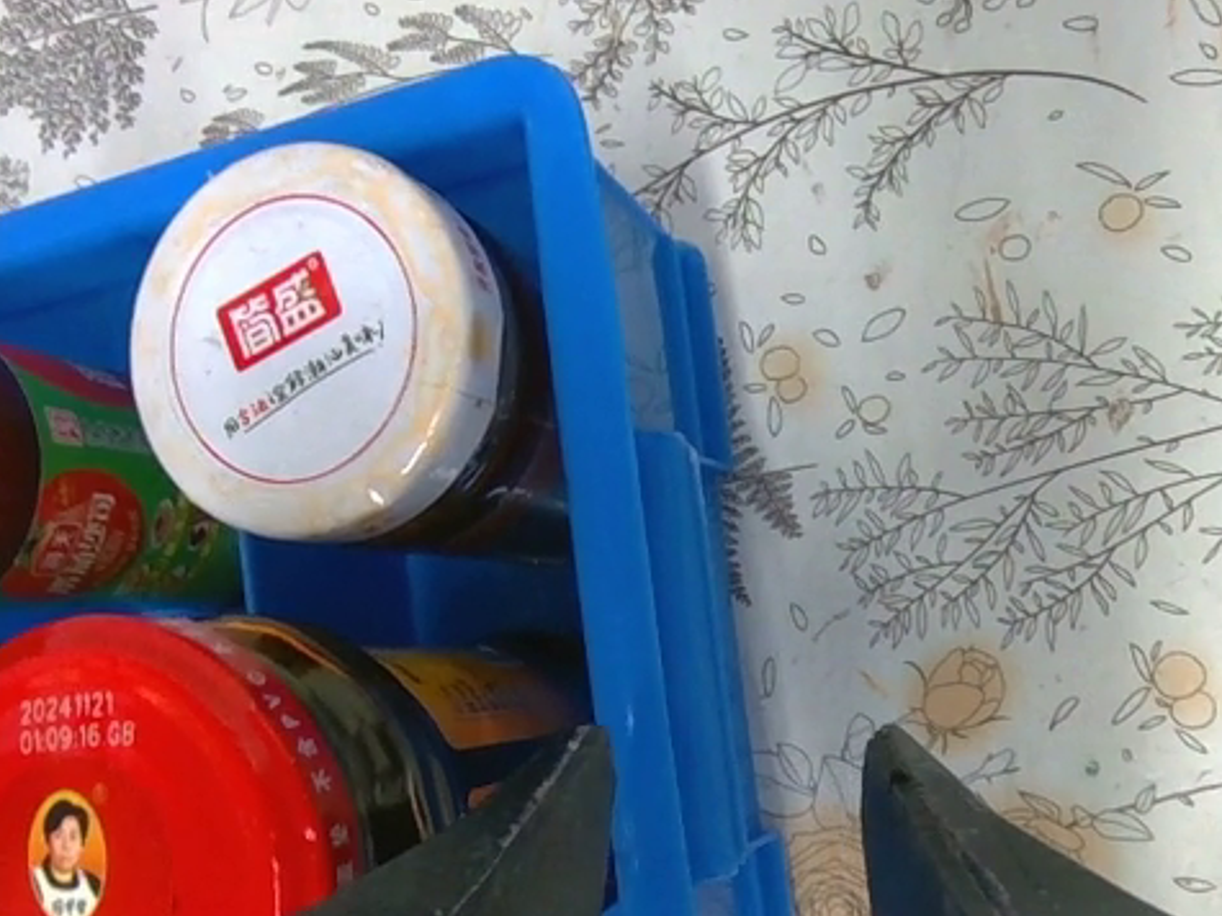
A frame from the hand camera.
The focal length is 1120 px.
Q: What's the grasp width for the jar at pixel (338, 330)?
A: 10.8 centimeters B: 6.6 centimeters
A: B
Q: Not the pixel distance, the real one: how far is the jar at pixel (338, 330) from the red lid at pixel (124, 732)?
A: 14.9 centimeters B: 6.9 centimeters C: 32.3 centimeters D: 69.8 centimeters
A: B
Q: Which of the two, the red lid or the jar at pixel (338, 330), is further from the camera?
A: the red lid B: the jar
A: B
